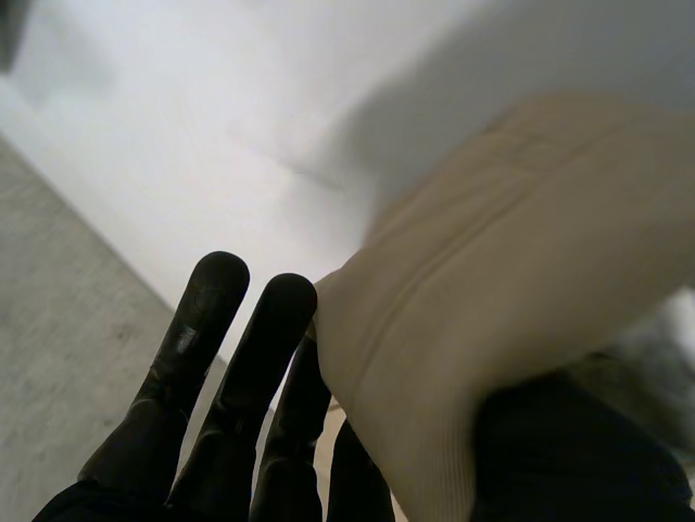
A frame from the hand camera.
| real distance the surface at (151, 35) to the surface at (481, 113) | 183 mm. |
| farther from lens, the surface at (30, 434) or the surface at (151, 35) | The surface at (30, 434). |
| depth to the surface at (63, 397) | 562 mm. |
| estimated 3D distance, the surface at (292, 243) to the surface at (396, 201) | 105 mm. |
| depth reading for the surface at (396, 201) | 202 mm. |
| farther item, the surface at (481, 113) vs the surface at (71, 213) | The surface at (71, 213). |
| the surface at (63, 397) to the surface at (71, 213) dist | 253 mm. |
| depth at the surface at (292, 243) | 286 mm. |
